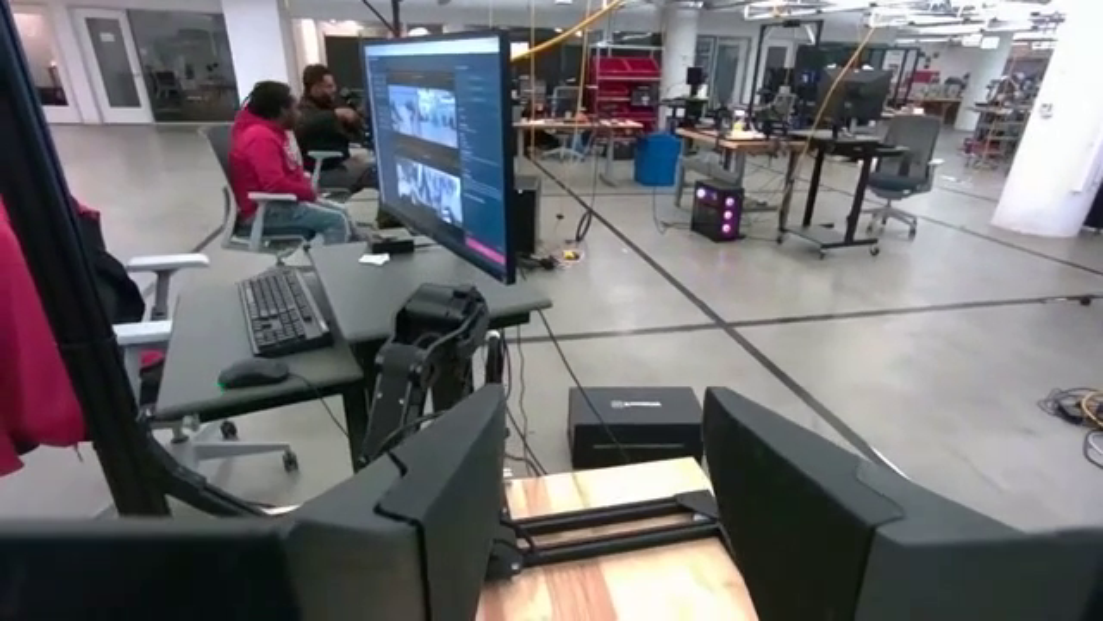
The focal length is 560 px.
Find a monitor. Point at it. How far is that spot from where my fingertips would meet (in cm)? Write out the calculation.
Where the fingertips would meet: at (606, 409), depth ≈ 10.9 cm
Monitor: at (438, 76), depth ≈ 105.5 cm
Forward = object depth − fingertip depth = 105.5 − 10.9 = 94.6 cm
Right of the fingertips ≈ -22.4 cm
Down from the fingertips ≈ -46.7 cm
Straight-line distance = √(forward² + right² + down²) = √(94.6² + (-22.4)² + (-46.7)²) = 107.9 cm
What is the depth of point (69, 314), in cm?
50.9
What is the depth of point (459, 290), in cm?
58.0
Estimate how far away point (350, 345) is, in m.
1.098
